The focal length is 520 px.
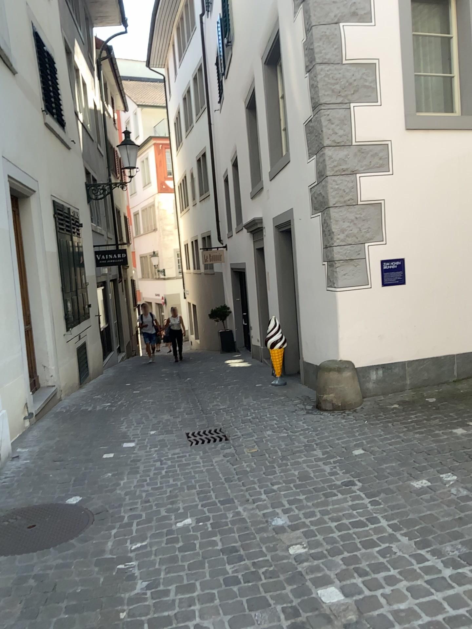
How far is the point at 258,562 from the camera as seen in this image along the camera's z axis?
2609mm

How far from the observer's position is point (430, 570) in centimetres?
239

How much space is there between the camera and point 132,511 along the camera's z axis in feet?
11.0

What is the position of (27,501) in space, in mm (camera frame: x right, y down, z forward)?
(-1447, 1301, 3619)

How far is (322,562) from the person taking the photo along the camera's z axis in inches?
101

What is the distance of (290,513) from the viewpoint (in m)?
3.11

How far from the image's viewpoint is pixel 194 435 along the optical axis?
488 cm

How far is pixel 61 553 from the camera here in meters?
2.88

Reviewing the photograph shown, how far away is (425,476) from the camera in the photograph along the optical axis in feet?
11.2

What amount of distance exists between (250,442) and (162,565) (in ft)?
6.42

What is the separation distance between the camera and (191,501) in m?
3.44

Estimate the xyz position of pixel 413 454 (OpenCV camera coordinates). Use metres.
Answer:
(1.28, 1.03, 3.82)

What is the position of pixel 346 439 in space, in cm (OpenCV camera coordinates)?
(91, 105, 433)

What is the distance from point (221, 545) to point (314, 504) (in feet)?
2.26

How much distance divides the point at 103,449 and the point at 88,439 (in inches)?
14.6
